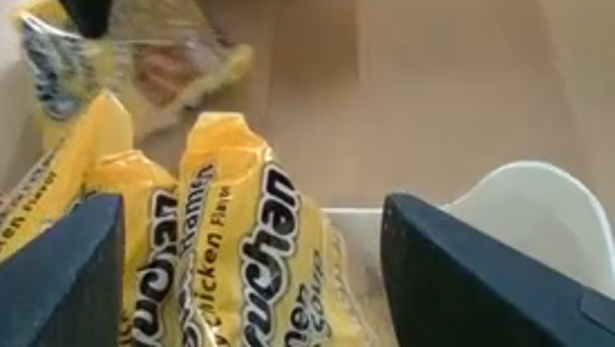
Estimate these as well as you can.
between the surface at (452, 88) and the surface at (347, 265) which is further from camera
surface at (452, 88)

Nearer to camera: the surface at (173, 256), or the surface at (472, 173)?
surface at (173, 256)

Measure the straight-line distance from the surface at (452, 88) to the surface at (421, 7). (Unit: cm) Digits only.
6.4

Please report the distance between the lens and the surface at (421, 7). (Unit: cm) Digits only.
40.6

Camera distance of the surface at (388, 155), in cm? Digits only.
34.6

